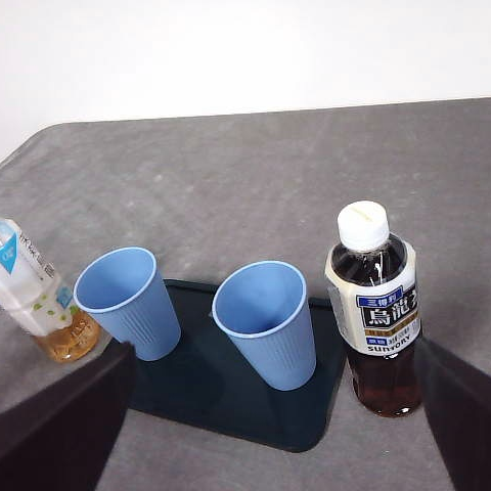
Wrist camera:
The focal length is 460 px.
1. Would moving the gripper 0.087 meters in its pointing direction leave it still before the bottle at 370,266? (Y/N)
Y
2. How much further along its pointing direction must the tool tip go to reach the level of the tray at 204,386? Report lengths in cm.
27.4 centimeters
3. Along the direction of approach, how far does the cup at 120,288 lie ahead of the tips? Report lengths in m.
0.333 meters
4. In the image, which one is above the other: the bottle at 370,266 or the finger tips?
the bottle at 370,266
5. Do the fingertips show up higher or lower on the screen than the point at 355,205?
lower
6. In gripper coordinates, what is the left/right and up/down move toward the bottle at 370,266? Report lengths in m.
0.061 meters right and 0.048 meters down
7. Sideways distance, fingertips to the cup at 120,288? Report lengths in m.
0.163 meters left
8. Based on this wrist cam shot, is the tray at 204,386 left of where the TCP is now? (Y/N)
Y
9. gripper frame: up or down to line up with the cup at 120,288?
down
